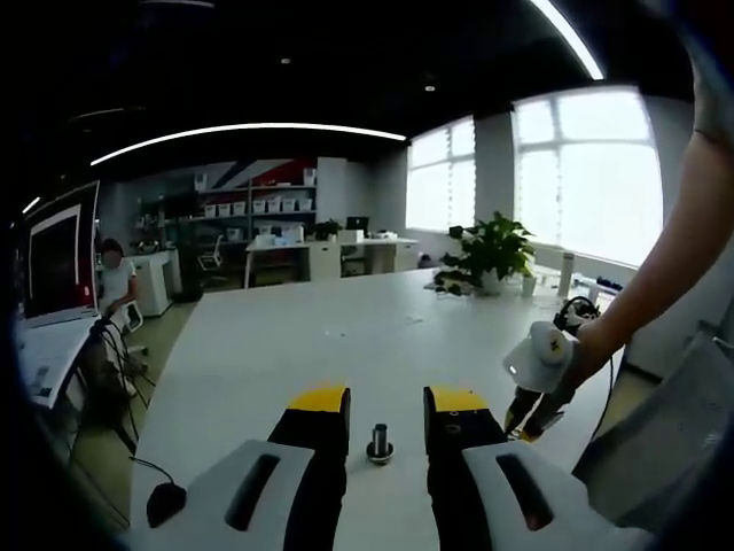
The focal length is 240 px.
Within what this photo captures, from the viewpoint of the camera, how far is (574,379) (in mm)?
194

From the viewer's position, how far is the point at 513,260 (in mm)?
938

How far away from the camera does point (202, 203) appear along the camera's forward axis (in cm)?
471.6

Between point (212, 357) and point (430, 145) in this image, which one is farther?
point (430, 145)

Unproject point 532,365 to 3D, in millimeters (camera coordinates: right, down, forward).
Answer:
(155, 88, 203)

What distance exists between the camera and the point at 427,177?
14.440 ft

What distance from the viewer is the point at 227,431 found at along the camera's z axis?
0.887ft

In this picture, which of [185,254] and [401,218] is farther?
[401,218]

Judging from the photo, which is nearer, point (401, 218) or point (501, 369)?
point (501, 369)

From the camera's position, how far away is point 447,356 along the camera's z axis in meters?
0.54

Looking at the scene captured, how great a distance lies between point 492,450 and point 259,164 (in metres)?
6.78

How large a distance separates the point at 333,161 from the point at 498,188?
470.0 centimetres

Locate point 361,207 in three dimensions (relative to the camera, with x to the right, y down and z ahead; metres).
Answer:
(-0.560, -2.039, 6.612)

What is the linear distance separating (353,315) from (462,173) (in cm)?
360.6

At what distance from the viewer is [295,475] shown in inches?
1.89

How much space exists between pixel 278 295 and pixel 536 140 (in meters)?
3.14

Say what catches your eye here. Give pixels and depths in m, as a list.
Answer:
- short upright stud (380, 443): 0.256 m

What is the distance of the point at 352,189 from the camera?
251.84 inches
